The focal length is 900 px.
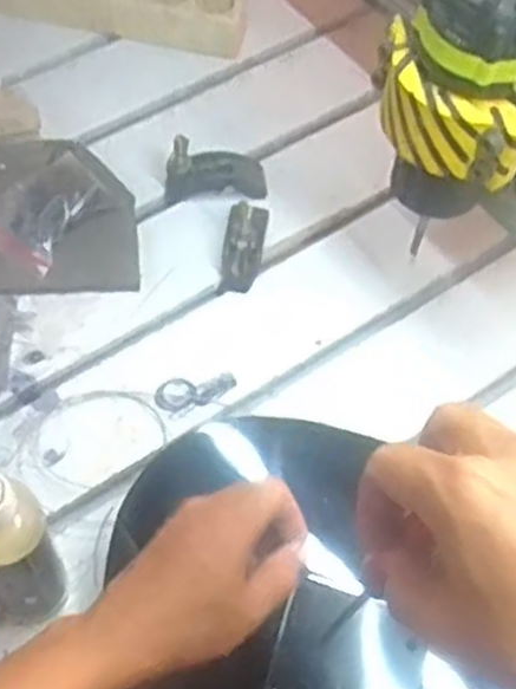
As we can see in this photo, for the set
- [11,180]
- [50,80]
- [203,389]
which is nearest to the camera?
[203,389]

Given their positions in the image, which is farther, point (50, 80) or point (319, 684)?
point (50, 80)

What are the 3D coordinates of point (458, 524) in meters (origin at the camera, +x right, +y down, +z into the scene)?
(0.064, 0.057, 0.281)

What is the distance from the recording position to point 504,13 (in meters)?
0.500

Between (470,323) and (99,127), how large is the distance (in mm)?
382

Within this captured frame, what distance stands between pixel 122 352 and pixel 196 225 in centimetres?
14.7

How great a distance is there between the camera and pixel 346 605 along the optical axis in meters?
0.533

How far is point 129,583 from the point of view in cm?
46.4

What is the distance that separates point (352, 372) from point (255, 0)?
0.441 meters

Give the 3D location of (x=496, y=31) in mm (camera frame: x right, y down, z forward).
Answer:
(127, -165, 503)

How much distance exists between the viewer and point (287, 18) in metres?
0.960

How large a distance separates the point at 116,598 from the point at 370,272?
16.35 inches

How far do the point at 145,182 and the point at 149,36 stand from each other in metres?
0.169

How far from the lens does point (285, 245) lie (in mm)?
784

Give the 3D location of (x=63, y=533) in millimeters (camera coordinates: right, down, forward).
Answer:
(-137, 133, 625)

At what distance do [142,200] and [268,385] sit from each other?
22.0cm

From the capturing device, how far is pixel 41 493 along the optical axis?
0.645m

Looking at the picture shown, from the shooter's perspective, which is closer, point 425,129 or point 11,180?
point 425,129

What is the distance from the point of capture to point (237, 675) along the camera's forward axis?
520 mm

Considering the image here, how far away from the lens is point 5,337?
0.715 meters

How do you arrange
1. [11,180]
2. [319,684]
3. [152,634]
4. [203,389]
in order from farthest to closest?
[11,180], [203,389], [319,684], [152,634]

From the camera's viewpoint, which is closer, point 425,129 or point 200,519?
point 200,519

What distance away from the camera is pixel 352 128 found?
880 millimetres
